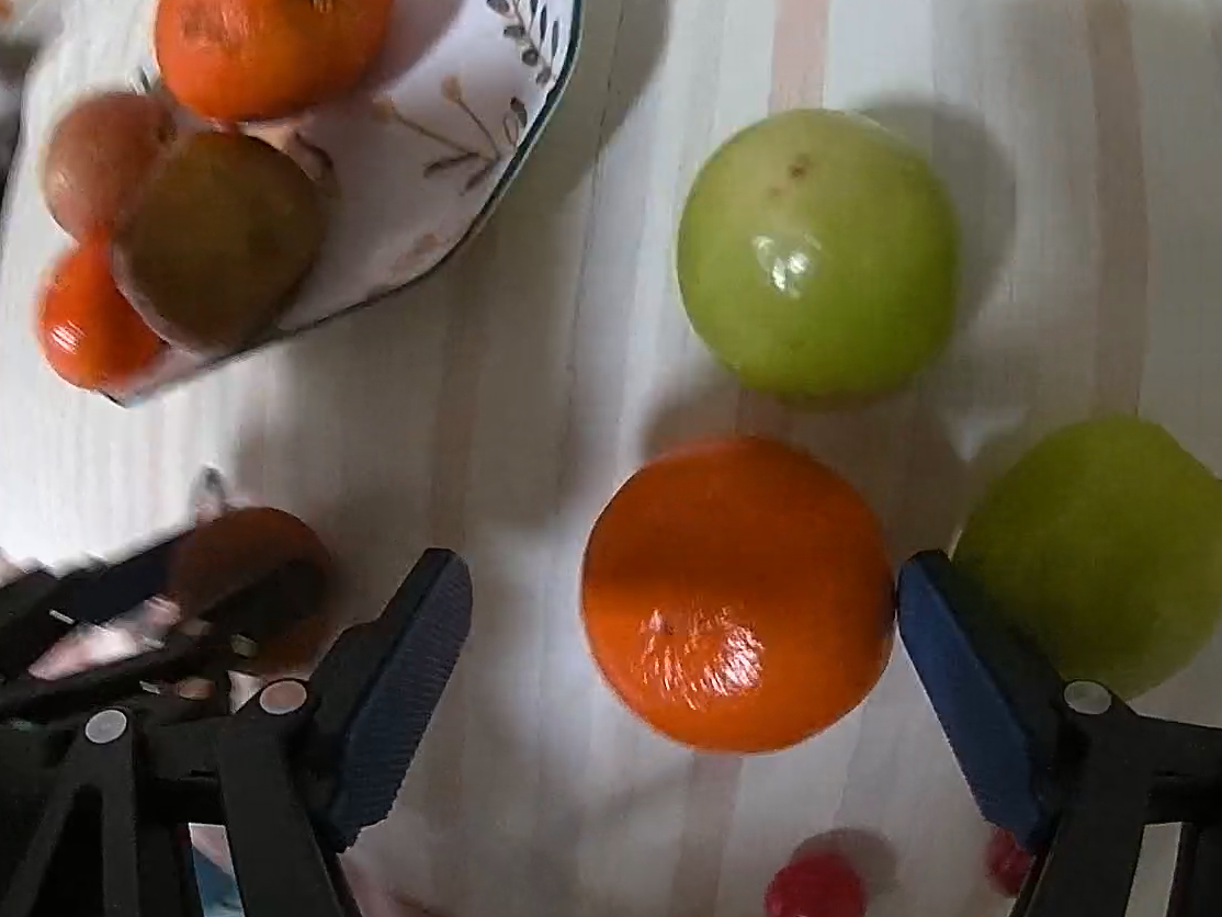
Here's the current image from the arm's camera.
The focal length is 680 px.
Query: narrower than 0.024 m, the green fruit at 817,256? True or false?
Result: False.
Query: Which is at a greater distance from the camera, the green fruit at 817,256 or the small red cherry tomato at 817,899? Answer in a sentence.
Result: Measured from the camera, the farther of the green fruit at 817,256 and the small red cherry tomato at 817,899 is the small red cherry tomato.
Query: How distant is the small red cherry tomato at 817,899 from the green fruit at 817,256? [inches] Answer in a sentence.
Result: From the green fruit at 817,256 to the small red cherry tomato at 817,899 it is 6.0 in.
